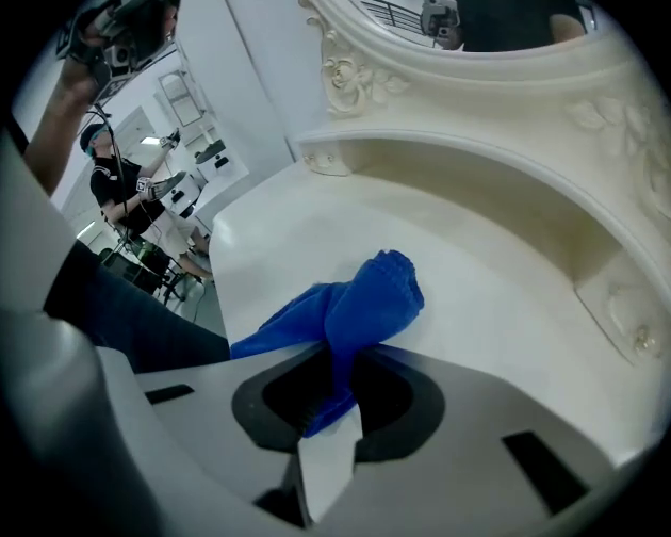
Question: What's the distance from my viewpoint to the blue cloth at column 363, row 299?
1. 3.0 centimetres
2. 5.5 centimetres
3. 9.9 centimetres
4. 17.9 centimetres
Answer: 3

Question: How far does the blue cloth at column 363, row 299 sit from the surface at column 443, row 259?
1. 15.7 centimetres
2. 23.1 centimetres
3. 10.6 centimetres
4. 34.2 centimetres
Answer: 3

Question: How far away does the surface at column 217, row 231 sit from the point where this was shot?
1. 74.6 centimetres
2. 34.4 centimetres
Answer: 2

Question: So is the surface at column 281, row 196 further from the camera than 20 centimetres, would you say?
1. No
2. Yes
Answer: 2

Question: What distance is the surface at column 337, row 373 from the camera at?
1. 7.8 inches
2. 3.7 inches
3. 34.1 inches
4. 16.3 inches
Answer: 2

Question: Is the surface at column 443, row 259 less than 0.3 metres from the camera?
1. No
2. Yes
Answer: 2

